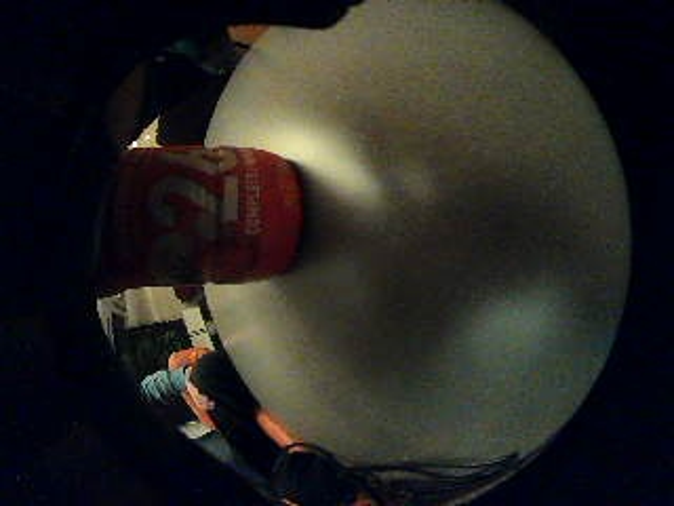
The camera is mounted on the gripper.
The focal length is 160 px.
Tell me the distance from the camera to the surface at (437, 195). Give it in m. ~0.031 metres
Need depth of the surface at (357, 359) from the camera. Give it in m. ~0.052 metres
Give me the depth of the surface at (367, 112). Give it in m. ~0.037 metres
How far away from the viewer does the surface at (312, 338) sit (m)? ~0.064 metres
Which is the more faraway one, the surface at (272, 142) or the surface at (437, 135)? the surface at (272, 142)
Depth of the surface at (316, 161) from the viewer (m)? ~0.050 metres
What's the spatial distance between the surface at (367, 112) and the surface at (272, 142) (m)? ~0.050 metres
